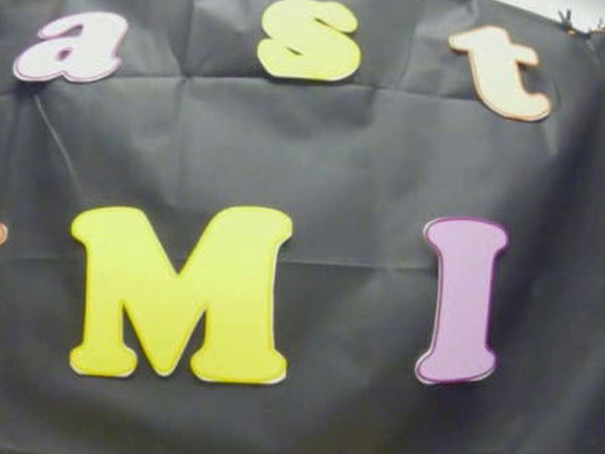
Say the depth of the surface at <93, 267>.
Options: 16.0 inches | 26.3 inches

26.3 inches

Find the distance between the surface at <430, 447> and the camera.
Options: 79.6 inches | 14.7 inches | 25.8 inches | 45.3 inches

25.8 inches

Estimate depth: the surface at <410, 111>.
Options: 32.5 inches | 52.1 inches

32.5 inches

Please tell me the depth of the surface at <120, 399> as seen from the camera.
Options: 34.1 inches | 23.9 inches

23.9 inches

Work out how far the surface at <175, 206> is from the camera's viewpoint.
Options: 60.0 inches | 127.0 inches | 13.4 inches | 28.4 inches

28.4 inches

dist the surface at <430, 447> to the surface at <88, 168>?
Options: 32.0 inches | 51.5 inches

32.0 inches

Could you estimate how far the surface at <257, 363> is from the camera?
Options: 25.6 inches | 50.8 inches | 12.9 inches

25.6 inches

